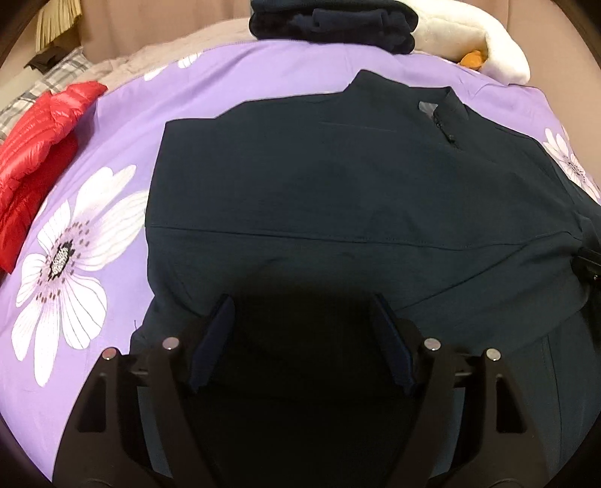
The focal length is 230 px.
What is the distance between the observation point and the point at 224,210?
0.12 m

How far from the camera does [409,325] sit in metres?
0.08

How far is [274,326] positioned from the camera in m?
0.10

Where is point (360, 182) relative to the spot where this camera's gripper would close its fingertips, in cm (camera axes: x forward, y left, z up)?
(0.4, -3.7, 6.9)

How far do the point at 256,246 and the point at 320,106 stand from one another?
0.17 metres

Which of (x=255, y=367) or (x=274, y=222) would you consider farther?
(x=274, y=222)

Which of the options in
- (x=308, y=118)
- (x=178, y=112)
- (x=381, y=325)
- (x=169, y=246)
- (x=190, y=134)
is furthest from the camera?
(x=178, y=112)

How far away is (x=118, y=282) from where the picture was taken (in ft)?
0.43

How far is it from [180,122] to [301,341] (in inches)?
7.12

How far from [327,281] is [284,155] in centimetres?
8.4

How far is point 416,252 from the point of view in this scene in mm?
118

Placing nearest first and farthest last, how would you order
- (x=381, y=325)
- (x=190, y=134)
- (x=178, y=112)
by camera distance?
(x=381, y=325) → (x=190, y=134) → (x=178, y=112)

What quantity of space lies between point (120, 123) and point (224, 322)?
0.41 meters

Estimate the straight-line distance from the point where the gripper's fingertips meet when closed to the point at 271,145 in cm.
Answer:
10.2

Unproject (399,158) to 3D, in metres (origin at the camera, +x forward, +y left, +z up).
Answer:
(0.153, -0.073, 0.060)

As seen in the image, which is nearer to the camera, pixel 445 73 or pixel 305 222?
pixel 305 222

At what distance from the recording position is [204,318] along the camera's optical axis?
8.5cm

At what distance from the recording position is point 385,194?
0.432ft

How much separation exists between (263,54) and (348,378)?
1.364ft

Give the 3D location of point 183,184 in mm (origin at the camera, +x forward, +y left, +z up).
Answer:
(130, 74, 35)

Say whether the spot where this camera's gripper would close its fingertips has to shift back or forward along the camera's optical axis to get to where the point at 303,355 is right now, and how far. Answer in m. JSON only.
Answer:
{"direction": "back", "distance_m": 0.033}

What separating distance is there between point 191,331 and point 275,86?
32.8 cm

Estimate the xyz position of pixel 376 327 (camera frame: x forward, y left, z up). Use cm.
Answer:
(9.6, -3.4, -4.0)

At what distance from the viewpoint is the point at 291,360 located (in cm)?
9.7

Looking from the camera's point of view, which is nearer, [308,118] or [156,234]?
[156,234]

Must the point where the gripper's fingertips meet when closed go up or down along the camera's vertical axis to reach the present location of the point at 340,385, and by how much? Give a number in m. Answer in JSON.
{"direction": "down", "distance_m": 0.033}

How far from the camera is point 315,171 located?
13.5cm
